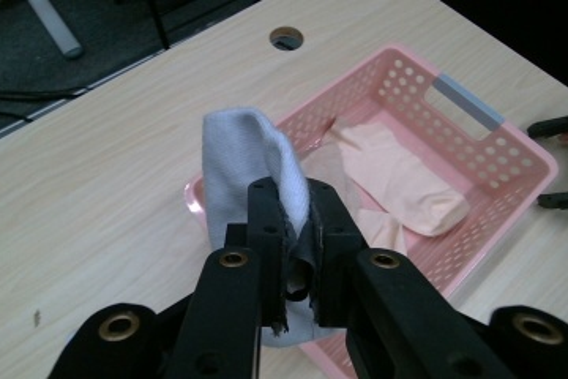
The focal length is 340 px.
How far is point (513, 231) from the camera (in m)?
0.38
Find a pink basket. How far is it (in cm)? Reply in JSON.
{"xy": [395, 90], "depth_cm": 41.3}
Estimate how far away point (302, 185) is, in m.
0.10
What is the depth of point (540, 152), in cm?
32.8
